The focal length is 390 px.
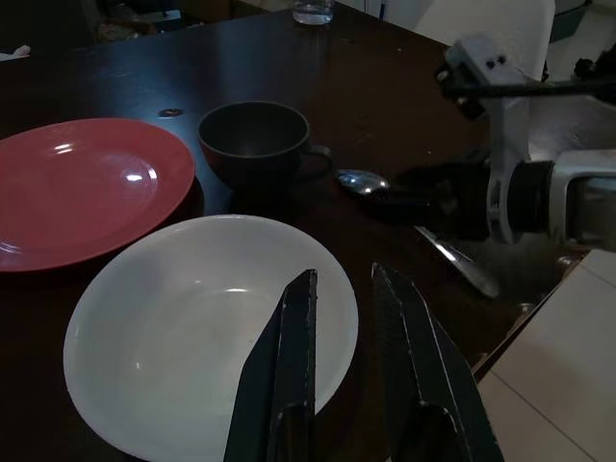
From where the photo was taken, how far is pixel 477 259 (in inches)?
12.68

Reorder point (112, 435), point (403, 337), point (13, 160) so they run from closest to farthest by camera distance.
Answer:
point (403, 337), point (112, 435), point (13, 160)

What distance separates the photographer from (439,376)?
6.9 centimetres

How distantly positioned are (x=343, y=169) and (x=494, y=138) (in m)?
0.194

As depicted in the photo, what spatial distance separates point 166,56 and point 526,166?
1.818 ft

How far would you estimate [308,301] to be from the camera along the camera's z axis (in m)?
0.087

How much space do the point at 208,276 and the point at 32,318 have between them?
125 mm

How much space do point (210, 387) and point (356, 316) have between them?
99mm

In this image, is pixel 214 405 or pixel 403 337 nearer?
pixel 403 337

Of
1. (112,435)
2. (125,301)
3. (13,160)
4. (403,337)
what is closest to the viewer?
(403,337)

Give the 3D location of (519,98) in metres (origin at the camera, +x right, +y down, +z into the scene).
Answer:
(0.121, -0.075, 0.226)

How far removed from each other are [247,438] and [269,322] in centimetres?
2.5

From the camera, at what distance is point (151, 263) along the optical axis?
26.5cm

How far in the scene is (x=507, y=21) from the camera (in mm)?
807

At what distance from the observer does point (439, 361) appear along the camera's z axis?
7.2cm

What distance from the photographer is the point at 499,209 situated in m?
0.246

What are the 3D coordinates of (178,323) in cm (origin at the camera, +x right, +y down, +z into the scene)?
(-8.9, 6.4, 26.1)

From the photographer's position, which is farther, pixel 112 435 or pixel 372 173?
pixel 372 173

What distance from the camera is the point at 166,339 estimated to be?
9.96 inches

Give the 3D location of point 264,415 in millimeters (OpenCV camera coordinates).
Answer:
(-8, 31, 65)

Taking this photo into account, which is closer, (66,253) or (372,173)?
(66,253)

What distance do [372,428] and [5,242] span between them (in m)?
0.316

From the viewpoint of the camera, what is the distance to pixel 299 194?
1.254 feet
